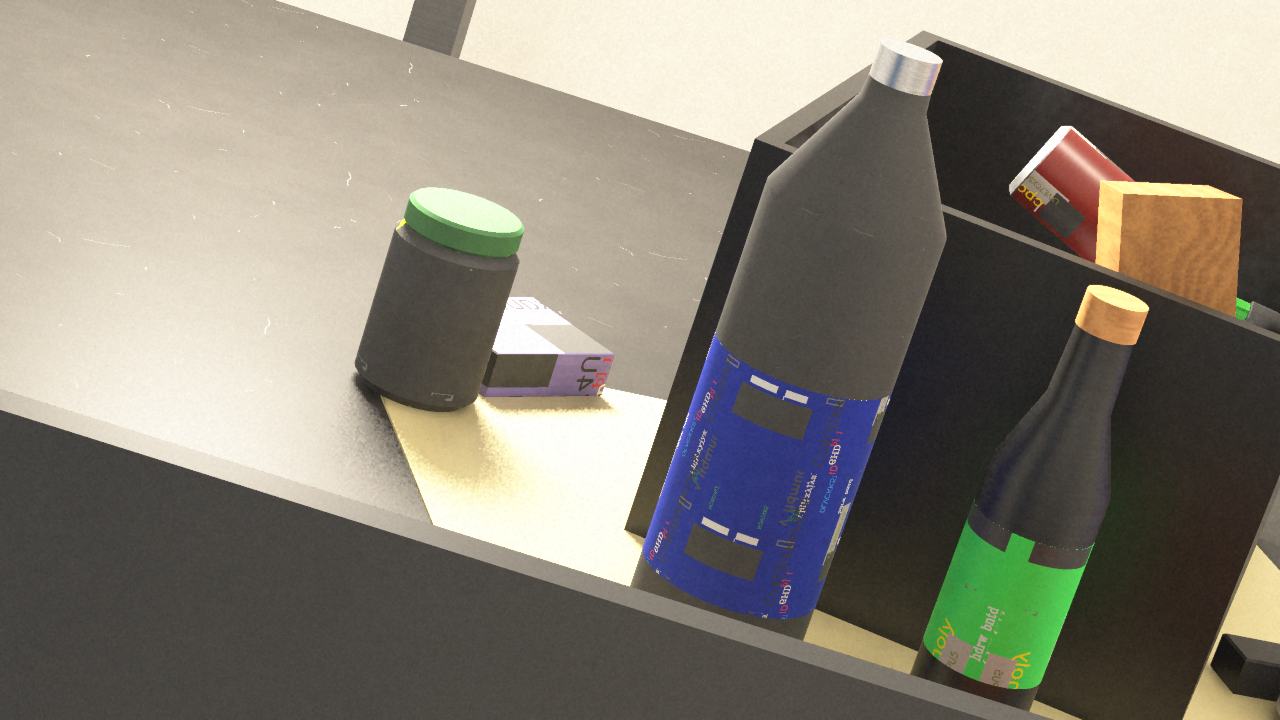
3D dist the point at (341, 163) to the block at (1173, 238):
70 cm
depth reading for the bottle at (804, 359):
153 cm
the block at (1173, 238) distance from lens:
166 cm
farther from camera (the point at (949, 531) vs the point at (341, 163)):
The point at (341, 163)
